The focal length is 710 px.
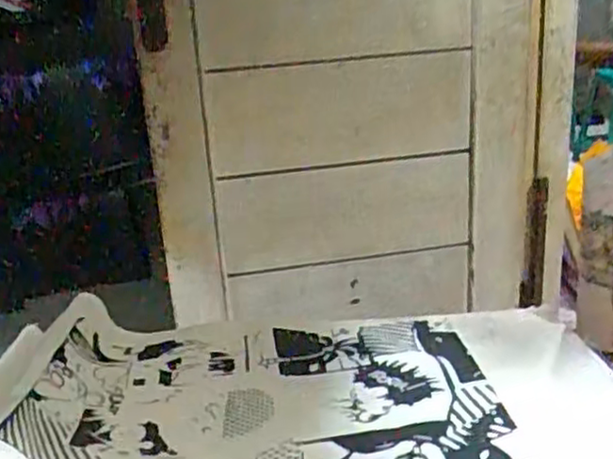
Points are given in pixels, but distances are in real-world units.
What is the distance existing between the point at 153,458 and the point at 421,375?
0.25 meters

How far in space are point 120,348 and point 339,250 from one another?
986 mm

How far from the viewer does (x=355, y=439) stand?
0.56 metres

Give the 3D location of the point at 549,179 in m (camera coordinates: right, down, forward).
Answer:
(0.611, -0.127, 1.771)

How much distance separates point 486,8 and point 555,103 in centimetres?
31.6

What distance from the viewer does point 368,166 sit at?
62.09 inches

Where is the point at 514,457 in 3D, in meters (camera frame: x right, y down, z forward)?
(0.153, 0.168, 0.518)

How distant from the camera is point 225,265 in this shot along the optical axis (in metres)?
1.61

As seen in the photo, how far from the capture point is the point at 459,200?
5.462ft

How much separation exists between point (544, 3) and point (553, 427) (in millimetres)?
1162

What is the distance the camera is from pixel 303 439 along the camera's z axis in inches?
22.25

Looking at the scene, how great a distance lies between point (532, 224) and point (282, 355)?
132.9 cm

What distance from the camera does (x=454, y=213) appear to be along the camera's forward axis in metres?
1.68

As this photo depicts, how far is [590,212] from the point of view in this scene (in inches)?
29.38

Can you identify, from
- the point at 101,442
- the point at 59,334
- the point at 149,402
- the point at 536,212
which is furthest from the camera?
the point at 536,212

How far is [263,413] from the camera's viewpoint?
0.61 m

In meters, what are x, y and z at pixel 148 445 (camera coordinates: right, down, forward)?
(-0.127, 0.174, 0.573)

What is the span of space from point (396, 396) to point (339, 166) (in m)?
0.98

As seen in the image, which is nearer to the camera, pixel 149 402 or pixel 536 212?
pixel 149 402

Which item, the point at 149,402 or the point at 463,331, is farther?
the point at 463,331

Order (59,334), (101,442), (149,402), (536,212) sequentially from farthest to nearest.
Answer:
(536,212)
(59,334)
(149,402)
(101,442)

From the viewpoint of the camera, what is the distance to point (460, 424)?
568 millimetres

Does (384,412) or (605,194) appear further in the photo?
(605,194)
